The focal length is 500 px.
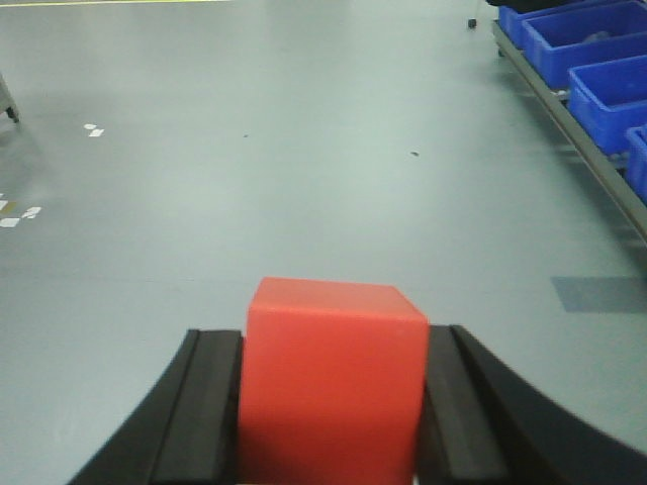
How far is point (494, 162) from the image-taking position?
186.7cm

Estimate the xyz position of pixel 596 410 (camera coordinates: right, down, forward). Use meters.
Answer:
(0.608, 0.407, 1.109)

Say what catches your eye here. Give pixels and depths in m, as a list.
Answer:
- bright red block [333,393]: 0.096 m

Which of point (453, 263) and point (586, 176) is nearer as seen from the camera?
point (453, 263)

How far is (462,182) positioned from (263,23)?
2.015 metres

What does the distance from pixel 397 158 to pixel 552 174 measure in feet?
1.806

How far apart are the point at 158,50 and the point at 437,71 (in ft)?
5.285

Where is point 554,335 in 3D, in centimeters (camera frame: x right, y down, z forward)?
(58.7, 27.6, 126.5)

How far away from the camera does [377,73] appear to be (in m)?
2.537

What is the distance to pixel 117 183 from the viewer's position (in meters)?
1.898

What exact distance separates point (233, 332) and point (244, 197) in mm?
1692

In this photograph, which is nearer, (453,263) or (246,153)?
(453,263)

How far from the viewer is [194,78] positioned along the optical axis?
8.564 ft

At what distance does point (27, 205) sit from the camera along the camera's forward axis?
181.7 centimetres

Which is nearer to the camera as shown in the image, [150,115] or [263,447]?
[263,447]

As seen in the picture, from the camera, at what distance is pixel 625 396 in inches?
44.60

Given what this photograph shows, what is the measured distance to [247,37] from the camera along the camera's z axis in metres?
3.027

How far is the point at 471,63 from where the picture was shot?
8.403 feet
